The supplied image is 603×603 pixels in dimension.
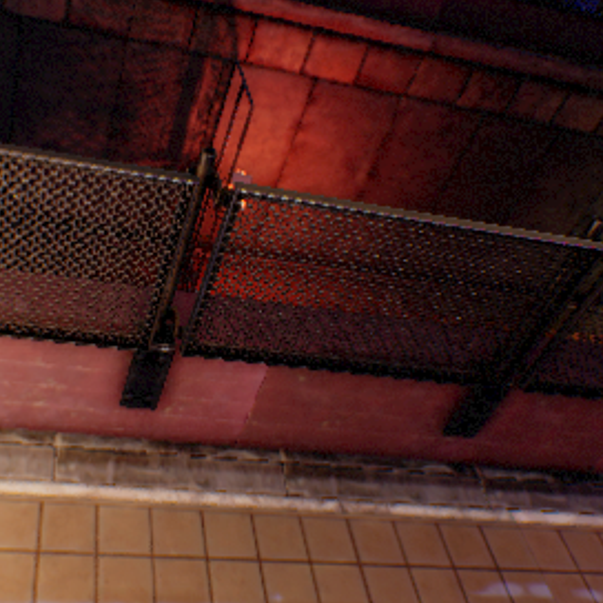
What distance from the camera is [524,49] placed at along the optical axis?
15713 millimetres

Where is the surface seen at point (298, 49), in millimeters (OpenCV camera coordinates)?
(-145, -5116, 14269)

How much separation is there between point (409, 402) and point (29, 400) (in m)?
2.60

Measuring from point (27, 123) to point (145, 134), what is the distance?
97.2 inches

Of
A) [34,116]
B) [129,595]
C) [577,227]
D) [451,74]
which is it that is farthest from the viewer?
[577,227]

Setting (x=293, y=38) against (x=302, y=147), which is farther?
(x=302, y=147)

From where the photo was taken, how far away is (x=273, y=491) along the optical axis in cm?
500

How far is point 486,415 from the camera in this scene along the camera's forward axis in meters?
5.33

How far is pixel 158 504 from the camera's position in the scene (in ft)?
15.0

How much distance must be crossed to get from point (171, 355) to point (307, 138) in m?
12.2

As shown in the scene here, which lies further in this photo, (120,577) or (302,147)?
(302,147)

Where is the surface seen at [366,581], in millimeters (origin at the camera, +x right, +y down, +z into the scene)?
(378, 1786, 4753)

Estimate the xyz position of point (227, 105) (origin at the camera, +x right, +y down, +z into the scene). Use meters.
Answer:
(-1.64, -4.18, 14.76)

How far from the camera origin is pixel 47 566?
4008 millimetres

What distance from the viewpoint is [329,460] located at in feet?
17.5

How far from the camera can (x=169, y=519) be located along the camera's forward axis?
179 inches

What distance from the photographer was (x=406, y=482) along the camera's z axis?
548 cm

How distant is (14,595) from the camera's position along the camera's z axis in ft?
12.5

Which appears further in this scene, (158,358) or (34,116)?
(34,116)

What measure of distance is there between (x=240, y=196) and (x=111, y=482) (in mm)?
2217

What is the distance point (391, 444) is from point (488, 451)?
0.83 m

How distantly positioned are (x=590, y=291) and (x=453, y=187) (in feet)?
44.2

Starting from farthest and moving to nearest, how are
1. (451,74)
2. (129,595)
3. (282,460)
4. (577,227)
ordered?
(577,227) > (451,74) > (282,460) > (129,595)
